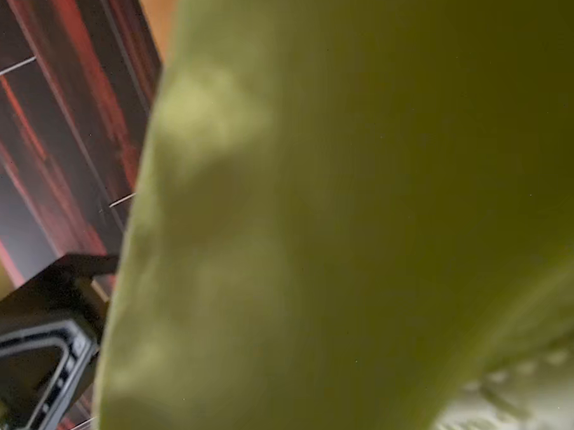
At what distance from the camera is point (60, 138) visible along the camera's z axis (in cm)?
59.3

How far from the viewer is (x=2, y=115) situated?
0.547 metres

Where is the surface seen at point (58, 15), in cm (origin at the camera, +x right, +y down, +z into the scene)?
(-31.1, -25.5, 54.6)

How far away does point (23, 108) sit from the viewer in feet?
1.830

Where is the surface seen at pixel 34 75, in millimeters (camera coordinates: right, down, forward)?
(-355, -185, 552)

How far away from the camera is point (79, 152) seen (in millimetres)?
612

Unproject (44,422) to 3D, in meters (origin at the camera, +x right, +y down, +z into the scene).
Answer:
(-0.110, 0.089, 0.171)

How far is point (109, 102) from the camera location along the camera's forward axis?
61.1 centimetres

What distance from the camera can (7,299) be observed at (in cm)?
20.7

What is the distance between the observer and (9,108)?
549 mm

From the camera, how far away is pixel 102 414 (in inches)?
3.88

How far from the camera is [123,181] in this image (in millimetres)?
659
